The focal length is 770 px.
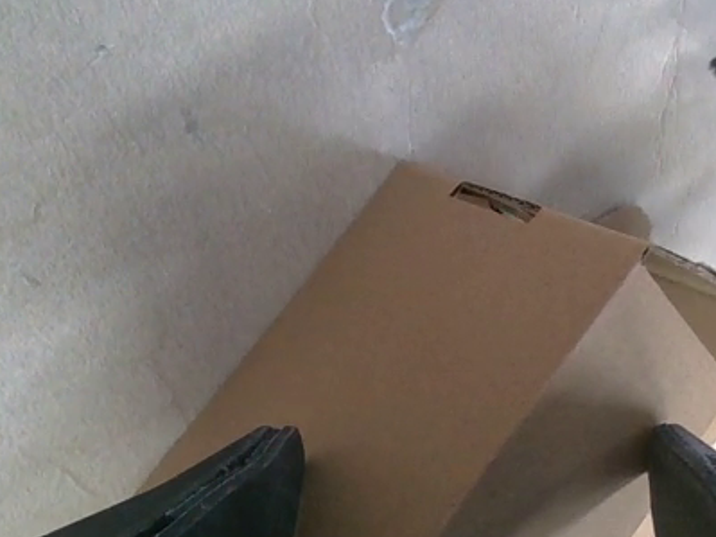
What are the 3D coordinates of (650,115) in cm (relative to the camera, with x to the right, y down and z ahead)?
(9.2, -4.8, 23.3)

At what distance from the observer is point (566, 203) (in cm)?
22.9

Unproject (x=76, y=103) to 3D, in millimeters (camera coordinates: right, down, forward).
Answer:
(-55, -33, 169)

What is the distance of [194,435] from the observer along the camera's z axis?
0.635ft

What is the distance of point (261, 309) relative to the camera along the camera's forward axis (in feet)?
0.648

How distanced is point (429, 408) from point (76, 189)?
8.9 centimetres

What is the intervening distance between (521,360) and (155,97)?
9.7cm

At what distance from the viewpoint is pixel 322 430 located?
0.512ft

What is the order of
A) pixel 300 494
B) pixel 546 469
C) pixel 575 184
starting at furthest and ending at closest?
pixel 575 184 > pixel 300 494 > pixel 546 469

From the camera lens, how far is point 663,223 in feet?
0.816

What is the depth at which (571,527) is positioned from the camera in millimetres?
134

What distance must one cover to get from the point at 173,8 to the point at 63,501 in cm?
11.3

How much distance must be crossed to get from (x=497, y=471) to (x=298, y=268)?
9.2 cm

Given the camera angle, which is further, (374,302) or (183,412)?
(183,412)

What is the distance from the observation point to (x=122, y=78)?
171mm

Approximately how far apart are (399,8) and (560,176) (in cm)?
7.0

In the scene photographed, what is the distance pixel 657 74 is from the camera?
230 millimetres

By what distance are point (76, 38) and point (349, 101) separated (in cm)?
5.8

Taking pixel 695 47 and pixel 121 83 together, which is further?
pixel 695 47

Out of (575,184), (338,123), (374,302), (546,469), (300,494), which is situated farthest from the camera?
(575,184)

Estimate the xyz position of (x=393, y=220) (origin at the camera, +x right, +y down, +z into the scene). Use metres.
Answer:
(0.009, -0.011, 0.186)

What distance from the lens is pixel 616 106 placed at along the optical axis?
0.743 feet

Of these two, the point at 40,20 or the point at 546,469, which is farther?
the point at 40,20
